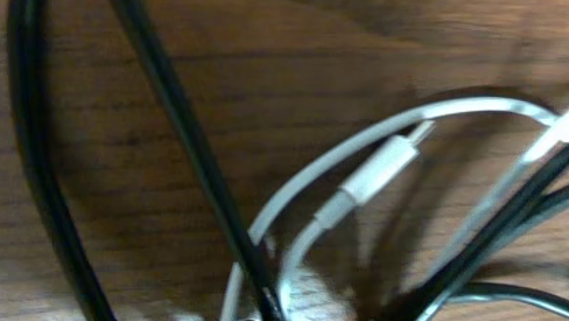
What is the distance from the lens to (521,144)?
106 millimetres

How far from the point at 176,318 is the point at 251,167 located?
0.04m

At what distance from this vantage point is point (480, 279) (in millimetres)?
113

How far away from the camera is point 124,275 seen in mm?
94

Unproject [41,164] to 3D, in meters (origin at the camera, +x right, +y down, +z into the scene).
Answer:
(-0.045, 0.001, 0.086)

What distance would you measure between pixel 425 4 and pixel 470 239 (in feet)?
0.19

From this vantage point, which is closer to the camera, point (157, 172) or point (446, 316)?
point (157, 172)

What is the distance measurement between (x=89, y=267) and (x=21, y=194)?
0.02 metres

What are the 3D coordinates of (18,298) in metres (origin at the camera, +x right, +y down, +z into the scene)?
(-0.054, 0.028, 0.092)

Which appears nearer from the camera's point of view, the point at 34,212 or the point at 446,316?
the point at 34,212

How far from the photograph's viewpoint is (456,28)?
96 millimetres

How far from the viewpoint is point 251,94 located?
3.59 inches

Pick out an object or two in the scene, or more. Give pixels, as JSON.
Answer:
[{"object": "white cable", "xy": [375, 178]}, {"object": "black cable", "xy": [184, 135]}]

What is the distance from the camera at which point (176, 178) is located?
92 mm

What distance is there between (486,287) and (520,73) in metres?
0.05

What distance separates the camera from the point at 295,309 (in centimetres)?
10.4

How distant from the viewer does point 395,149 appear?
0.316ft
